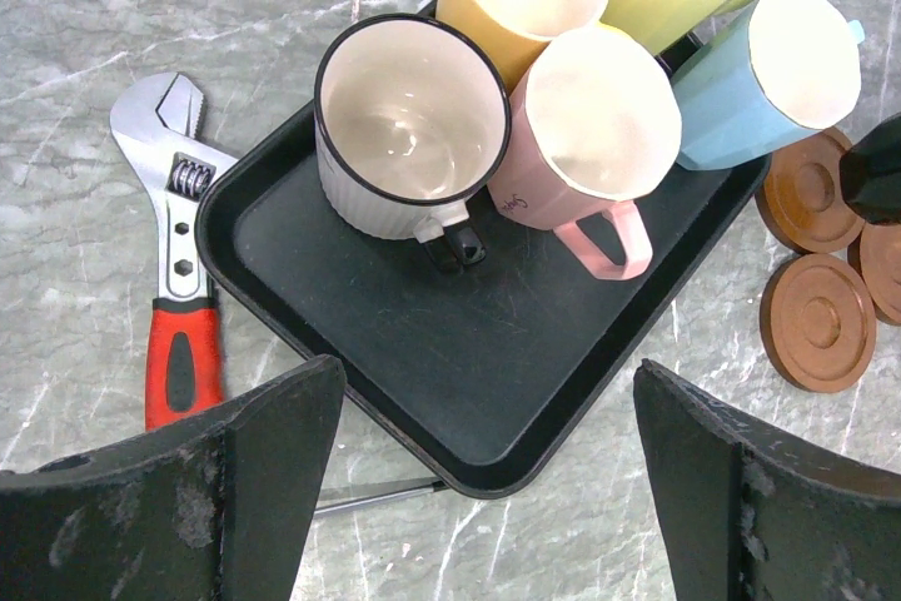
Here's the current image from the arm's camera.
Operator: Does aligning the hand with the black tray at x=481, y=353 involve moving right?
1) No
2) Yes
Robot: 1)
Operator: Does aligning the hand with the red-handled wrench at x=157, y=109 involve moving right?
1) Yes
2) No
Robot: 2)
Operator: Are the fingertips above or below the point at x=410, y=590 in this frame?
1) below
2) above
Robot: 2)
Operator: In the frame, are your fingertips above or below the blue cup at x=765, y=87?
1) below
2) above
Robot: 1)
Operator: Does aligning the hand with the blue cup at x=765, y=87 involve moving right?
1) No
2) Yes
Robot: 2)
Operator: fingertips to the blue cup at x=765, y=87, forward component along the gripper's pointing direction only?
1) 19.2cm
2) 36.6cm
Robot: 1)
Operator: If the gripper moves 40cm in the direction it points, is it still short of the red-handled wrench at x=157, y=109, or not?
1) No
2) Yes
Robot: 1)
